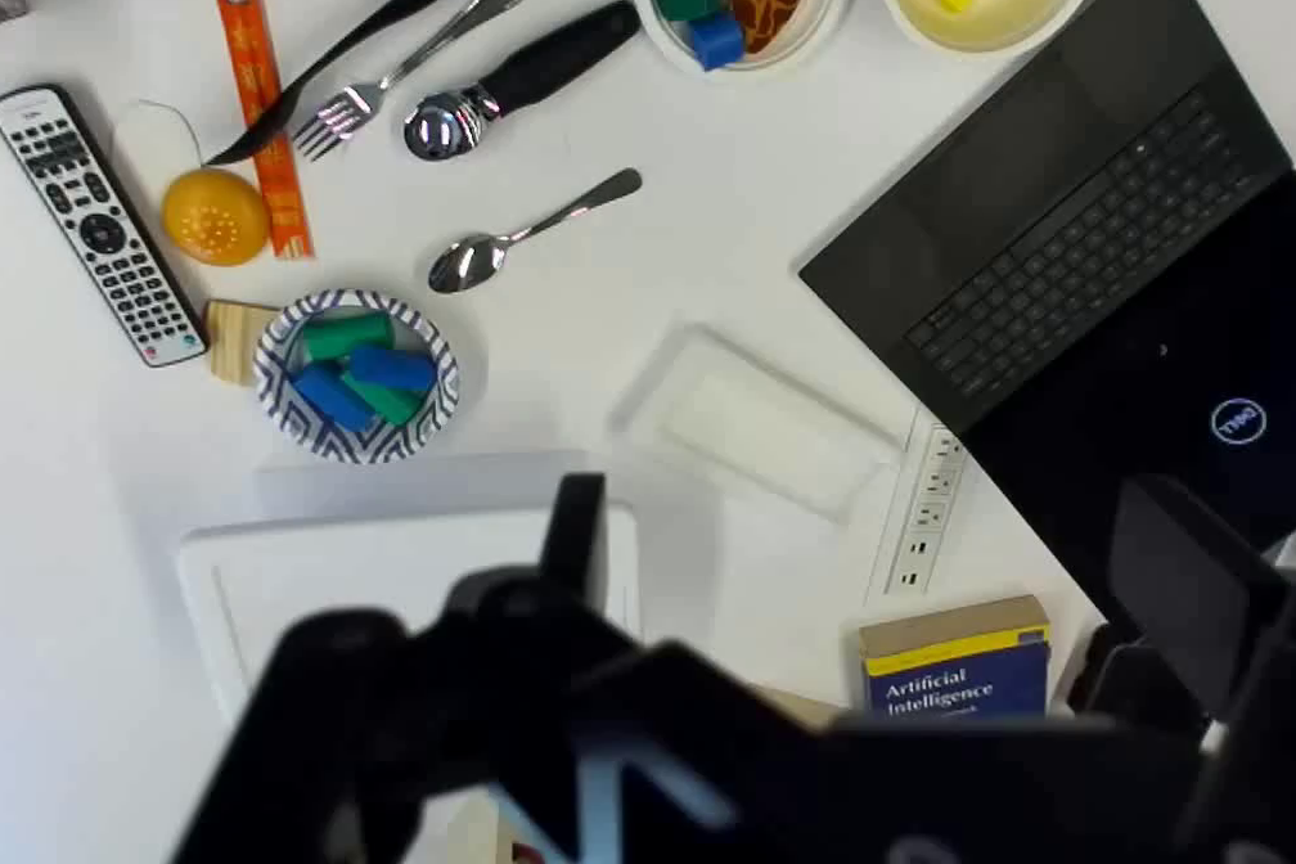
To set a sponge in the opposite half of the image from the remote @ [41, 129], should the robot put it in the right or left half? Answer: right
If the photo were rotated 180 degrees, which side would the remote end up on, left or right? Answer: right
In image coordinates where y increases downward, which object has the smaller y value: the remote or the laptop? Answer: the remote
Suppose the laptop gets nudged to the right in the picture; would it end up more centred? Answer: no
If this photo were flipped top to bottom, which half would the laptop appear in, left or right? Answer: right
